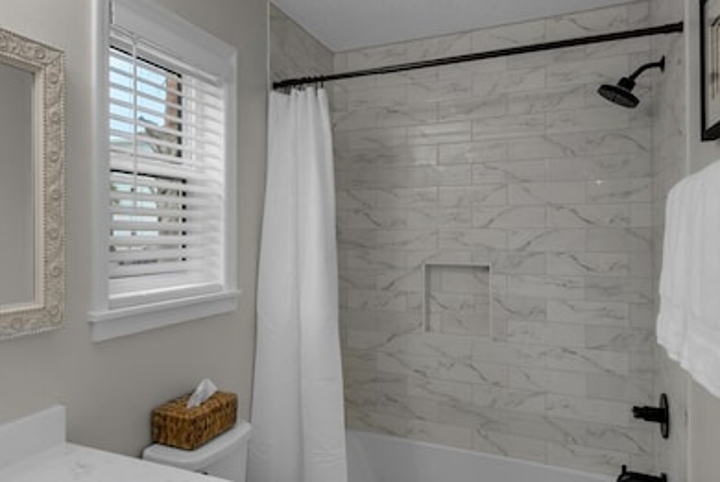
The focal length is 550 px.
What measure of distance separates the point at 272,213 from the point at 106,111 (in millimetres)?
936

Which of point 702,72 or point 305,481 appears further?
point 305,481

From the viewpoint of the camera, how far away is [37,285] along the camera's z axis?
4.28 feet

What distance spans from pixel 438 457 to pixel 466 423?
9.2 inches

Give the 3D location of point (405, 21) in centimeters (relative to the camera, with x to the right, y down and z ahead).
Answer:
(21, -108, 274)

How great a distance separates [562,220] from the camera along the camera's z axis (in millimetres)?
2780

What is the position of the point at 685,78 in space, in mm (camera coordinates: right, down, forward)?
(1031, -524, 1900)

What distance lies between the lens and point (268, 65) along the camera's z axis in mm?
2433

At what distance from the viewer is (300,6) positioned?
2.49m

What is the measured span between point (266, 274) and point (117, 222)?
0.82 metres

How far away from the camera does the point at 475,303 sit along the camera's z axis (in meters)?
2.94

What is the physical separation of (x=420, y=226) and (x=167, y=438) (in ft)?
5.72

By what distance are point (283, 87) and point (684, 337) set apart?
176 cm

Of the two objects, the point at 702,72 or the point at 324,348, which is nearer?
the point at 702,72

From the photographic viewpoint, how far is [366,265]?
10.2ft

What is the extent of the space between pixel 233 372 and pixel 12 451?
101 centimetres

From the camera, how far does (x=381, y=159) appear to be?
3.07m

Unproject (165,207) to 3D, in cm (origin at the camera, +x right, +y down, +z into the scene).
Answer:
(-69, -12, 187)

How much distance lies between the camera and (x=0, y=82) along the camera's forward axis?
1.20 metres

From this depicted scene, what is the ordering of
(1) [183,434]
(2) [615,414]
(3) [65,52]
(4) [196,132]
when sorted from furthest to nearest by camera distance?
(2) [615,414]
(4) [196,132]
(1) [183,434]
(3) [65,52]

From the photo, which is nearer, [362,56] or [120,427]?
[120,427]

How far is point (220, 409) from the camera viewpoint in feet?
5.93

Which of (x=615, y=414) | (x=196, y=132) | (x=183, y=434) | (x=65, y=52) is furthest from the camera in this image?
(x=615, y=414)
